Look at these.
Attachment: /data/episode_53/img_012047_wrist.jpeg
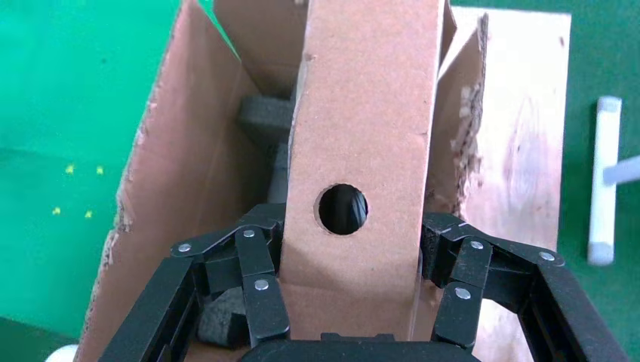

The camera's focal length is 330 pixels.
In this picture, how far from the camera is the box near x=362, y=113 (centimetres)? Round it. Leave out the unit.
12
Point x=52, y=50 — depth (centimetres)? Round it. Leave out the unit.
60
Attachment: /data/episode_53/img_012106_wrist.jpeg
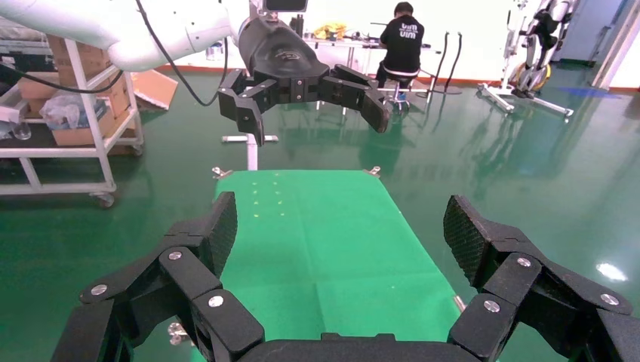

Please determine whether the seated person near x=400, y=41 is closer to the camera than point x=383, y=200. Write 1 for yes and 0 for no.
0
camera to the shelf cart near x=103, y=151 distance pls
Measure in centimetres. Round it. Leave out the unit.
187
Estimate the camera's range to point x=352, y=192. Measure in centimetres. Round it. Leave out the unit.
118
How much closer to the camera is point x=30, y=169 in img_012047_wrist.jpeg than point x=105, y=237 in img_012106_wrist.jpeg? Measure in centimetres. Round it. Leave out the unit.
123
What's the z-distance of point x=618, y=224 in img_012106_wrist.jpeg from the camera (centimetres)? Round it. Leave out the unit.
235
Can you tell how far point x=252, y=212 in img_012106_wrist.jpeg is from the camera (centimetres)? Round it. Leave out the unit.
106
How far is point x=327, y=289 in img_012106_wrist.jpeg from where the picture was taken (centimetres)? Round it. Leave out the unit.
81
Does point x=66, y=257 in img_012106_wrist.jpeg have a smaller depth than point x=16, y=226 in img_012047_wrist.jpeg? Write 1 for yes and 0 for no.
0
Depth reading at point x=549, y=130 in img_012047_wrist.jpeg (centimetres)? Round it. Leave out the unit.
50
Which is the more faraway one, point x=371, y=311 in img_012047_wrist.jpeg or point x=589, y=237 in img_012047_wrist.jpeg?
point x=589, y=237 in img_012047_wrist.jpeg
